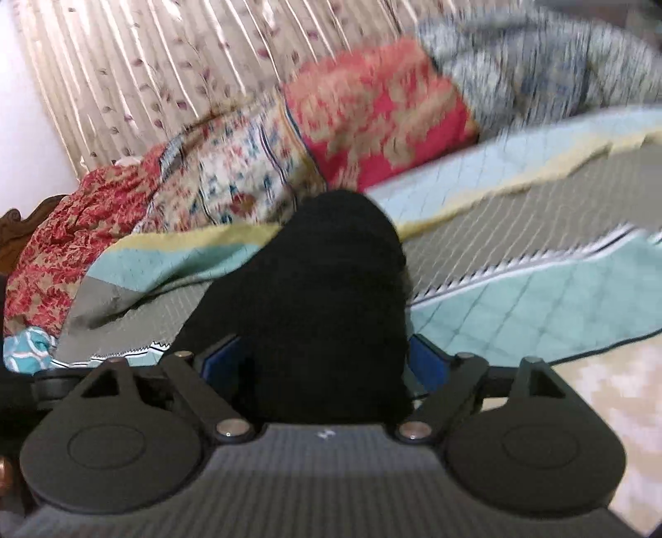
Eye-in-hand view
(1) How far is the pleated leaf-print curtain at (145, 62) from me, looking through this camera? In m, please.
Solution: Measured from the camera, the pleated leaf-print curtain at (145, 62) is 0.898 m away.
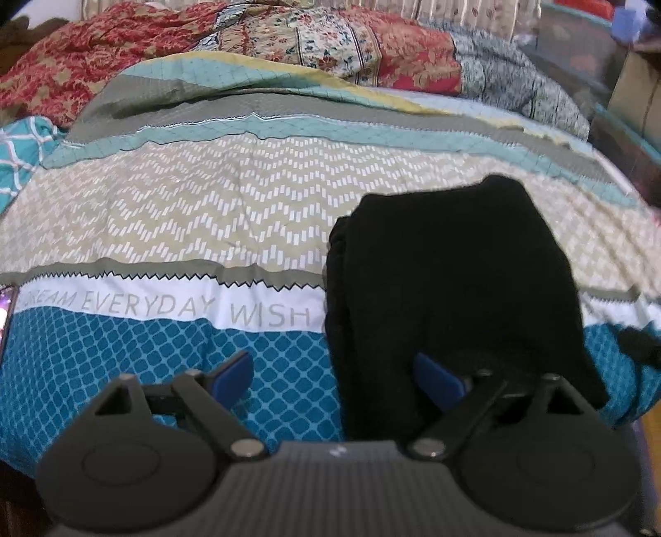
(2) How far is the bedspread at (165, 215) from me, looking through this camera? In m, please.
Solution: Measured from the camera, the bedspread at (165, 215) is 0.277 m away.
